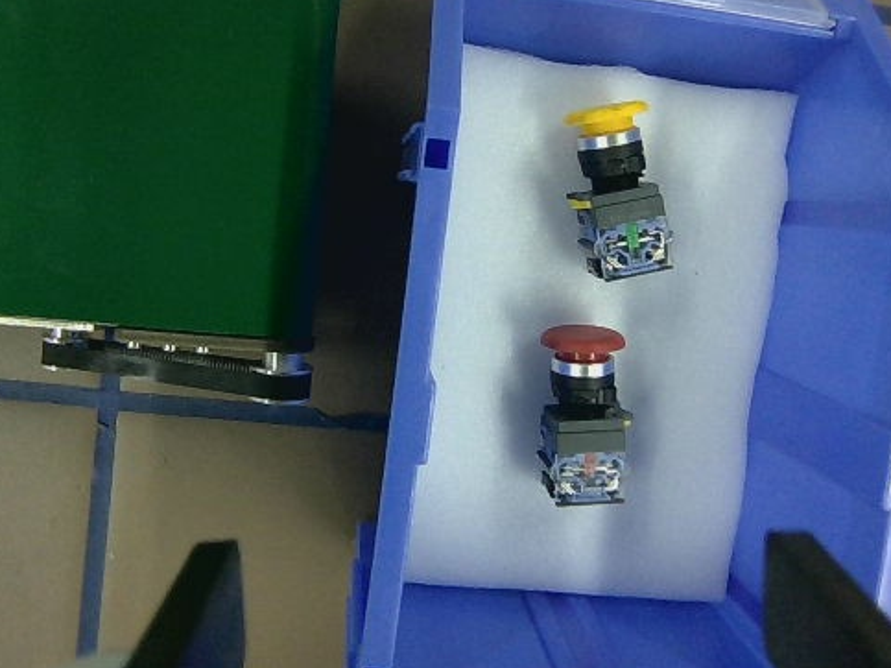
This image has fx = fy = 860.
To line up on the blue bin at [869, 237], the camera view shows the gripper should go up.
In the pointing direction, the distance still to close between the jaws and the blue bin is 203 mm.
Centering the tool tip on the blue bin calls for a sideways translation of 169 mm to the right.
